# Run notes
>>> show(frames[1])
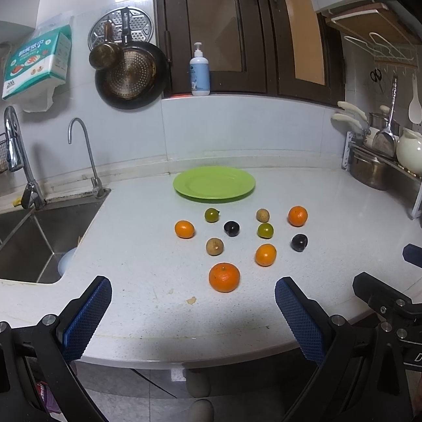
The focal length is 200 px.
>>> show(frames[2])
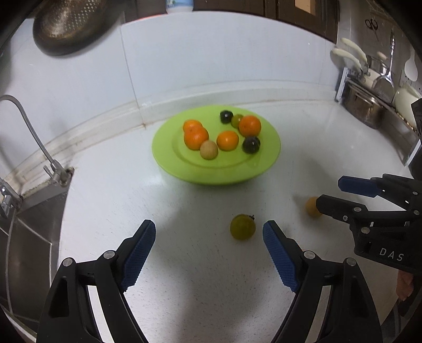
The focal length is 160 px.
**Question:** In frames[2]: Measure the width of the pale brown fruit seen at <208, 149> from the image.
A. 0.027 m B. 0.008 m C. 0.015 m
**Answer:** A. 0.027 m

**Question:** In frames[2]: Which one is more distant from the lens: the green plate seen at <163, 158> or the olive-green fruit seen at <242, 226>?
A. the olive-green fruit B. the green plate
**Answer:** B. the green plate

